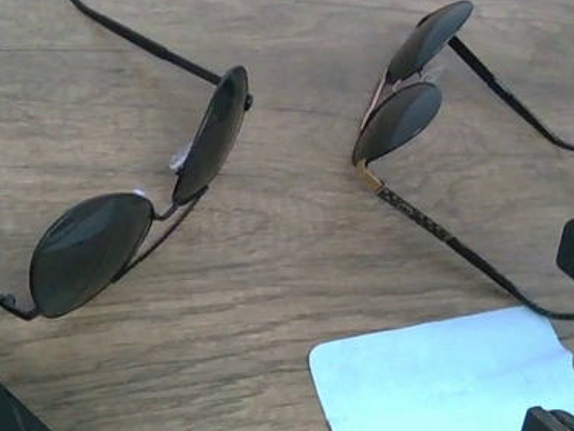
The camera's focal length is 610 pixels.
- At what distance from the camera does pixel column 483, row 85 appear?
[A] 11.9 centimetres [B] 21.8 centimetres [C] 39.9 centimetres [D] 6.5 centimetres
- C
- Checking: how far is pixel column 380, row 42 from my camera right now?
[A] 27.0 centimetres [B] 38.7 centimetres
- B
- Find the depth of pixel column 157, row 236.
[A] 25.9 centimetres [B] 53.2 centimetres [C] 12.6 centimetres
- A
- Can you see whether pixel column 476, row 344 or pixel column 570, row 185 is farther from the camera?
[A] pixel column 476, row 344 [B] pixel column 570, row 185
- B
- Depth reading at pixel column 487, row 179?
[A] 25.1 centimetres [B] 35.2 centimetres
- B
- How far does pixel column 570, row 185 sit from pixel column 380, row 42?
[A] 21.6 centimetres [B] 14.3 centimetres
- B
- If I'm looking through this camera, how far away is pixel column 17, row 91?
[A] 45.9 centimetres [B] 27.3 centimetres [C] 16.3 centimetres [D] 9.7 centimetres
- B
